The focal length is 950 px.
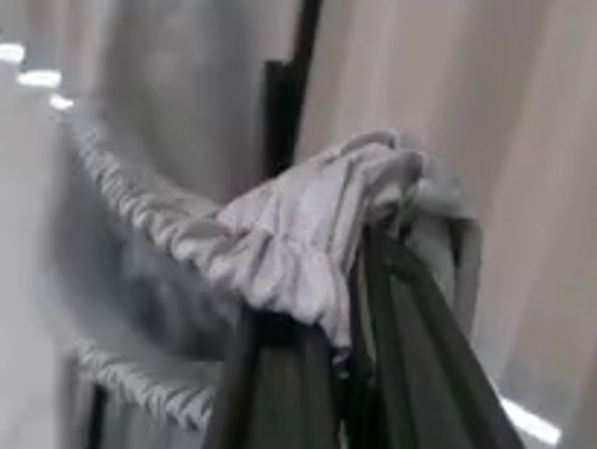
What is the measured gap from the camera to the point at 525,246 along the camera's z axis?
1.618 meters

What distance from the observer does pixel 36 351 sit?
163.9cm

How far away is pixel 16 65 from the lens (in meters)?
2.764

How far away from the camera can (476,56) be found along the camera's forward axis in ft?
5.180

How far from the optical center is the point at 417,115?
5.518 ft
